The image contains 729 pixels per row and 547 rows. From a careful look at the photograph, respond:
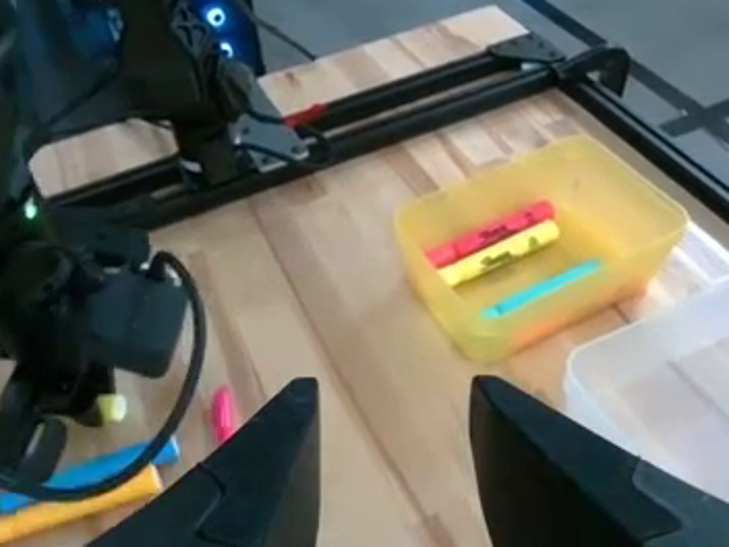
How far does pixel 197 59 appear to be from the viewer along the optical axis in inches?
20.97

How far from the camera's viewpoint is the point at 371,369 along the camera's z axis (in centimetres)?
49.6

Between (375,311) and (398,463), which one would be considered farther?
(375,311)

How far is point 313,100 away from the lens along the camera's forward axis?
73.3 centimetres

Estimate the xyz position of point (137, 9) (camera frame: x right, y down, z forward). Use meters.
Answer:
(-0.163, -0.189, 0.486)

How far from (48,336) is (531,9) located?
258.7cm

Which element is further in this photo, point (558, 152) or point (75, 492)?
point (558, 152)

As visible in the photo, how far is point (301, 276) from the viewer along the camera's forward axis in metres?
0.56

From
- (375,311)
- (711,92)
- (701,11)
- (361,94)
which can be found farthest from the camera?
(701,11)

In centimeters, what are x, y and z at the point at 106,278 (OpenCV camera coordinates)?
(-14.5, 0.3, 37.5)

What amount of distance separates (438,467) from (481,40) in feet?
1.76

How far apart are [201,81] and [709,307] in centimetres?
41.6

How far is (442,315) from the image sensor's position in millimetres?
505

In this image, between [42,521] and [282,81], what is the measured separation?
0.52 m

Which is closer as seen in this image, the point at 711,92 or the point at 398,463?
the point at 398,463

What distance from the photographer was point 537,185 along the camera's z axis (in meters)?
0.58

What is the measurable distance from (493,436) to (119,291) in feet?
1.03

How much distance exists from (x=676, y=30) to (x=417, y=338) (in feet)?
7.76

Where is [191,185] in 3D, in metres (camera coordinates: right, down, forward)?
(-0.160, -0.081, 0.623)

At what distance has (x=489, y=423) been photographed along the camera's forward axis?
0.10 metres

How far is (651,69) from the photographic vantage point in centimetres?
226.9

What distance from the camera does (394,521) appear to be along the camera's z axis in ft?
1.37

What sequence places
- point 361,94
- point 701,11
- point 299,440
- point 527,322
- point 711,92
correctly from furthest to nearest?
point 701,11, point 711,92, point 361,94, point 527,322, point 299,440
